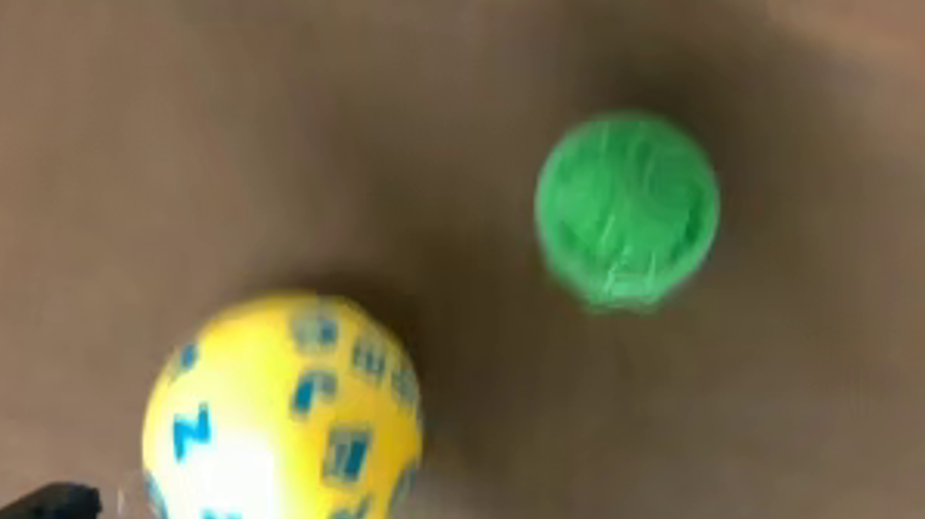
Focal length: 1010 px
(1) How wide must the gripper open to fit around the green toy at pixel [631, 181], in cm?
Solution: about 5.0 cm
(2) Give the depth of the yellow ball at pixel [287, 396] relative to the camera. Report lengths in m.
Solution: about 0.222 m
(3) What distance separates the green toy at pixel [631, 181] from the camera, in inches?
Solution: about 11.1 in
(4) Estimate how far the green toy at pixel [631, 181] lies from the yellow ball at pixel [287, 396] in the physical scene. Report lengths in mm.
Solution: about 111 mm
